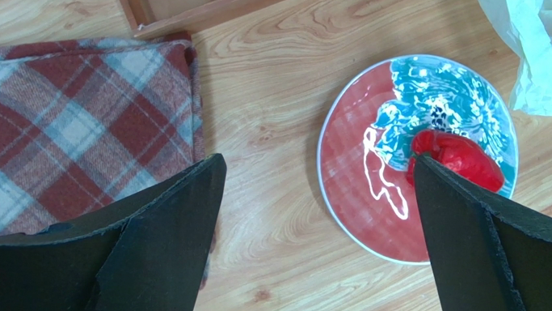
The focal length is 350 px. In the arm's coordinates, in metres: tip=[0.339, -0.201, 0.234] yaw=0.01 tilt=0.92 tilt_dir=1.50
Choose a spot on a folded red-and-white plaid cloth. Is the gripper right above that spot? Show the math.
Folded red-and-white plaid cloth: at (68, 125)
Spot straight below the gripper: (298, 145)
Offset right in the picture ~ -0.217 m
Offset up in the picture ~ 0.017 m
Picture right, in the arm's axes = (cos(yaw), sin(yaw)) = (cos(0.01), sin(0.01)) = (1.000, 0.010)
Picture up, in the arm's axes = (-sin(yaw), cos(yaw)) = (-0.010, 1.000)
Move = offset right * picture right + offset up * picture up = -0.217 * (1.000, 0.010) + 0.017 * (-0.010, 1.000) = (-0.217, 0.015) m
New position = tip + move = (0.339, -0.201) + (-0.217, 0.015) = (0.122, -0.186) m
Length of the move = sqrt((-0.217)**2 + 0.015**2) = 0.218 m
Lined up (within 0.02 m)? 0.218 >= 0.02, so no
